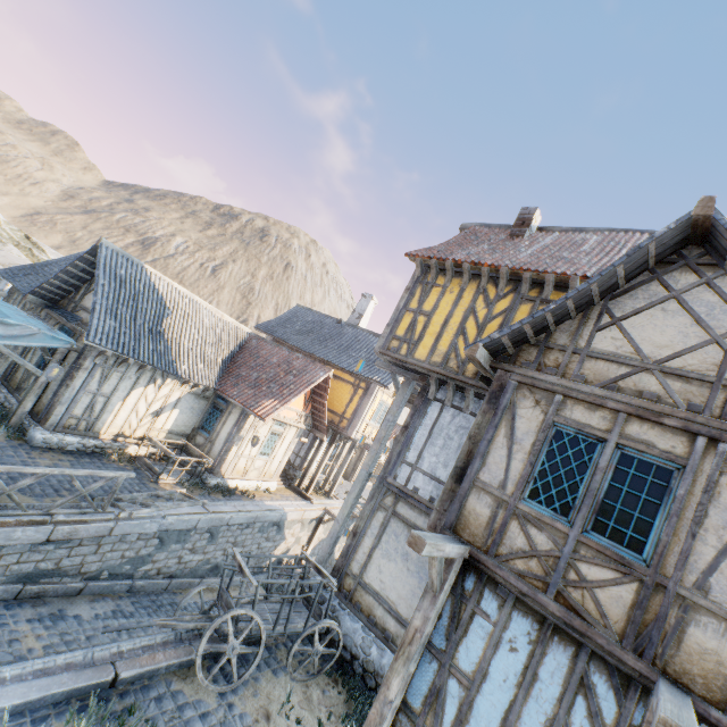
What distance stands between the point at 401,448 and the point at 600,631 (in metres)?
5.50

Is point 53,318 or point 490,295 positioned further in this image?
point 53,318

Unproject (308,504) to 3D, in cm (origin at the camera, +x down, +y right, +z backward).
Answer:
(692, -269, -1778)

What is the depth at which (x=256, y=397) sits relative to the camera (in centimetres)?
1483

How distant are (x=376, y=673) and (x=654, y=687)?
5.59 metres

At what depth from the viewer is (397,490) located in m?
9.09

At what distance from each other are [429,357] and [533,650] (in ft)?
19.9

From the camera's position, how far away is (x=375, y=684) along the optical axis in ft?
24.8

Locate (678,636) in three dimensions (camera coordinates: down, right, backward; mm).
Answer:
(3056, 3526, -4066)

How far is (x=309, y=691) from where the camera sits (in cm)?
702

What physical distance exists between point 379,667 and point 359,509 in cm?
1481

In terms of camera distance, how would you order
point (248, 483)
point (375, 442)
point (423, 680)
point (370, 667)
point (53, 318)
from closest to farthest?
point (423, 680)
point (370, 667)
point (375, 442)
point (53, 318)
point (248, 483)

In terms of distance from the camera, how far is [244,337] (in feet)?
60.2

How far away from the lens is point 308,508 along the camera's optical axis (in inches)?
684

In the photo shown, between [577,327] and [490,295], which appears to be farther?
[490,295]

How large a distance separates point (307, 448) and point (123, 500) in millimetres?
10541

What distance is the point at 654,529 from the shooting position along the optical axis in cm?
453

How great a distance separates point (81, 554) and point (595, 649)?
10.6 meters

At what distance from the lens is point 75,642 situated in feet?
25.1

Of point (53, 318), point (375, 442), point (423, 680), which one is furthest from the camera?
point (53, 318)

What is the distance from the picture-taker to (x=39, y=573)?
318 inches

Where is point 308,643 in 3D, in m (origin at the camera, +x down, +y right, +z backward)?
(6.40, -1.26, -8.31)

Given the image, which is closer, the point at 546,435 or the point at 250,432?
the point at 546,435
